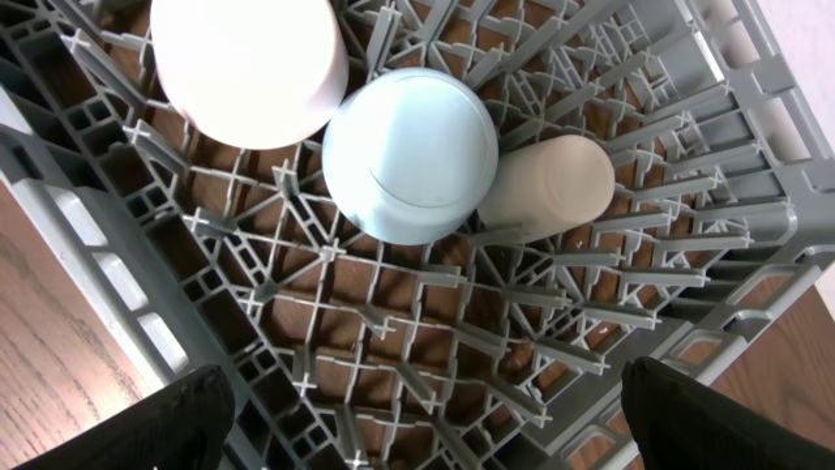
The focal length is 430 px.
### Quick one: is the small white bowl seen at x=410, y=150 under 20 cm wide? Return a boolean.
true

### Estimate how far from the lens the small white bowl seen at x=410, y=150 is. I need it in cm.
around 25.3 cm

